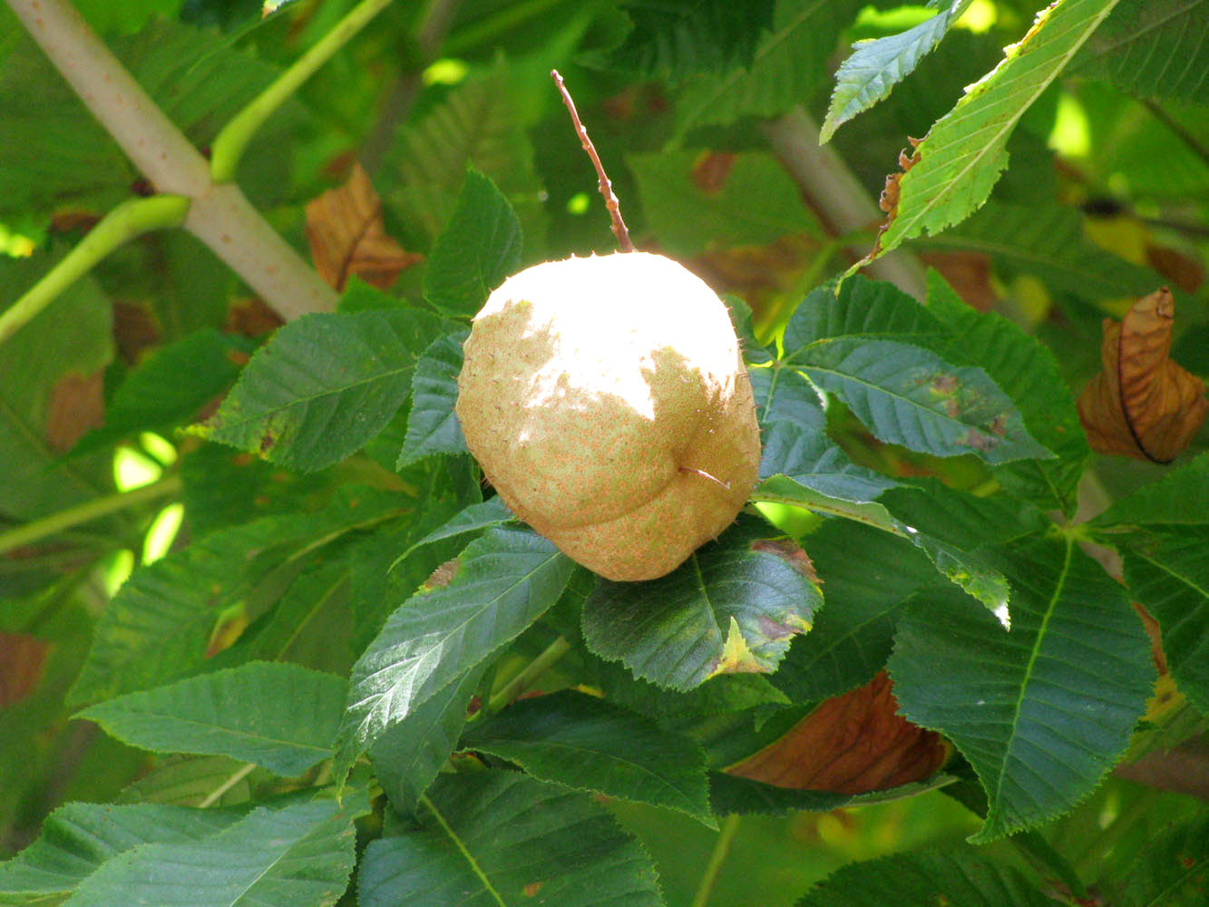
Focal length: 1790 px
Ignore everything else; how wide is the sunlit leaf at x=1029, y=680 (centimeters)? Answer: About 4.5cm across.
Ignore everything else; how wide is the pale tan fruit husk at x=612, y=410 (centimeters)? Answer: About 4.9cm across.
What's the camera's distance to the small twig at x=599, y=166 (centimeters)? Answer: It's roughly 28.9cm from the lens.
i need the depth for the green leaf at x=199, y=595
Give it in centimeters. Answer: Close to 42.2cm.
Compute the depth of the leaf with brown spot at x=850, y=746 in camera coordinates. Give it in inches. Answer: I'd estimate 13.6in.
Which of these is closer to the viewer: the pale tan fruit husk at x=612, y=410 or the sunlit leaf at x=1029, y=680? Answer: Pretty sure it's the pale tan fruit husk.
